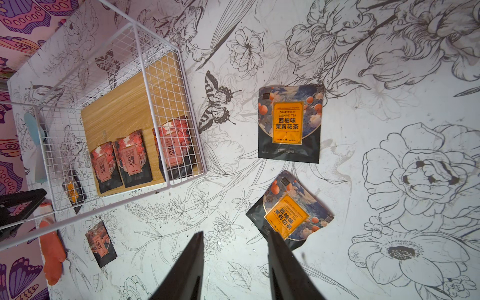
In the gripper's forward direction, the gap from the tips to the reddish tea bag at column 102, row 155 measures 24.6 centimetres.
The sideways correction needed to align the end effector with the reddish tea bag at column 102, row 155 is 28.4 centimetres left.
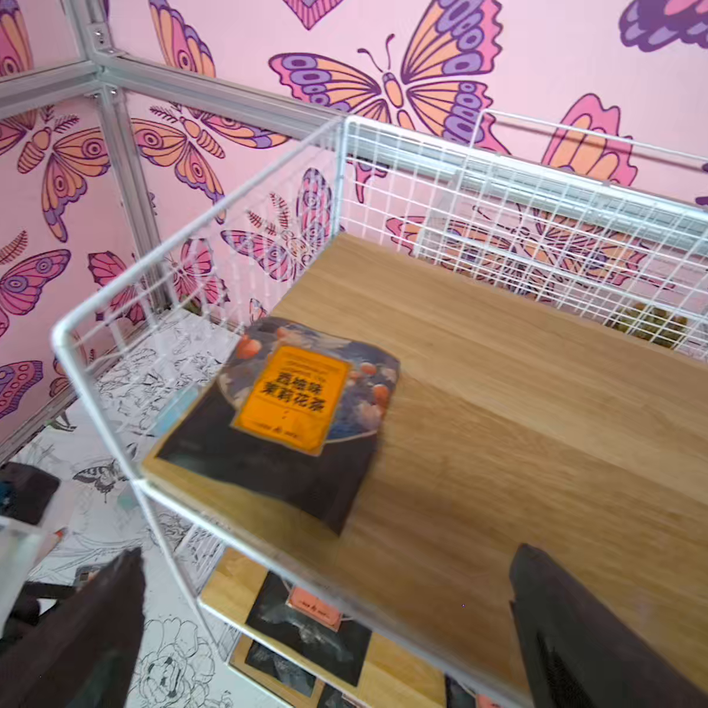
In the gripper's forward direction, the gap from the tips to the orange-label tea bag at column 285, row 414 measures 7.3 centimetres.
The sideways correction needed to align the end effector with the orange-label tea bag at column 285, row 414 is 1.9 centimetres left.
